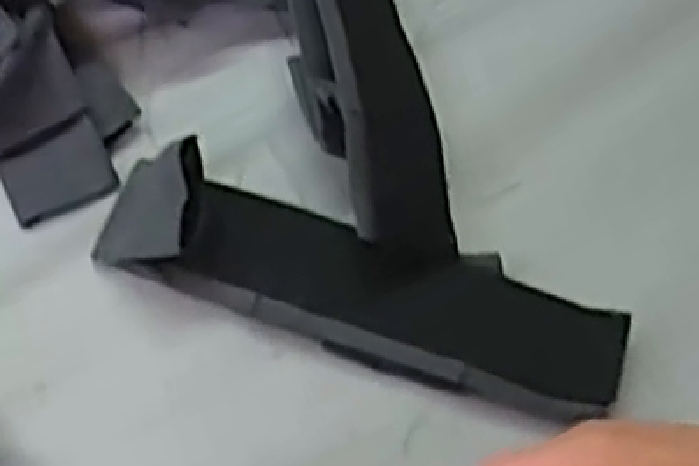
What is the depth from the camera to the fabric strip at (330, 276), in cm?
40.7
